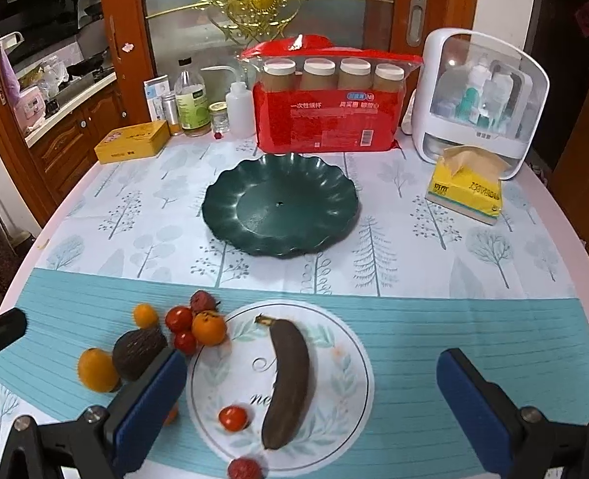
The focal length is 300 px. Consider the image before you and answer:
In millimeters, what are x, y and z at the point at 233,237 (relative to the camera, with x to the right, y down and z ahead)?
(-85, -3, 408)

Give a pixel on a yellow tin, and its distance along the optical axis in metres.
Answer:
[133, 147], 0.602 metres

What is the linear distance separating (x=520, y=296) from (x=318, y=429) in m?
0.338

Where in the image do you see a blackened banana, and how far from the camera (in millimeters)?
[290,381], 262 millimeters

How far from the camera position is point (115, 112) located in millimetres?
1543

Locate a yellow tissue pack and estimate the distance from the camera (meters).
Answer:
(467, 190), 0.428 meters

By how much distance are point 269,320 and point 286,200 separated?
21.2cm

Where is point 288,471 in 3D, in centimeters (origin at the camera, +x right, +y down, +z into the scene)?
(-0.9, 21.9, 22.2)

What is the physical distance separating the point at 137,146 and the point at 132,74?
0.246 m

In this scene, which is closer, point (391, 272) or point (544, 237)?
point (391, 272)

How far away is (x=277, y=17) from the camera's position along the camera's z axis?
54.9cm

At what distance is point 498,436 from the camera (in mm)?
55

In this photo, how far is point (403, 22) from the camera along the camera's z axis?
51.7 cm

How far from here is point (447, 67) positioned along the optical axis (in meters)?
0.429

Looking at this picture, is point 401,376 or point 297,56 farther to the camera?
point 297,56

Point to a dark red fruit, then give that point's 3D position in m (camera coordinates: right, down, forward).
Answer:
(243, 471), at (-0.048, 0.202, 0.202)

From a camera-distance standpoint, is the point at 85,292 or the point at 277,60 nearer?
the point at 85,292

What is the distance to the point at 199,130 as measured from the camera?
66.1cm

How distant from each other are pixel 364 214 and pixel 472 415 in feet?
1.327

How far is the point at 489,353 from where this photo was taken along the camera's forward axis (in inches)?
11.39

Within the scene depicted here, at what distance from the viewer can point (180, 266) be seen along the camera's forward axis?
0.398 m

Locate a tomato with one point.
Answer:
(233, 418)

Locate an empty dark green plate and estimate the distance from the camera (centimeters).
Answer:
[280, 203], 47.4 centimeters
